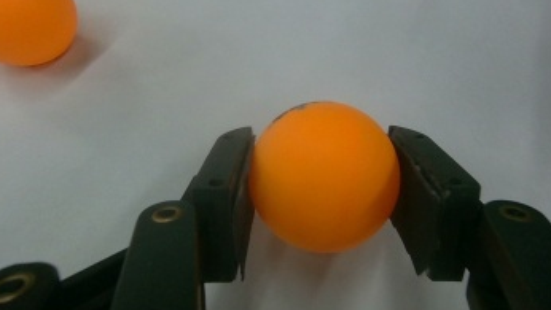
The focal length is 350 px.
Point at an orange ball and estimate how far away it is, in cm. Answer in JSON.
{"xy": [325, 162], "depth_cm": 6.7}
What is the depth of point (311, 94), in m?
0.15
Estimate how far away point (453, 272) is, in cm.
6.9
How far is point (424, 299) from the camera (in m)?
0.11
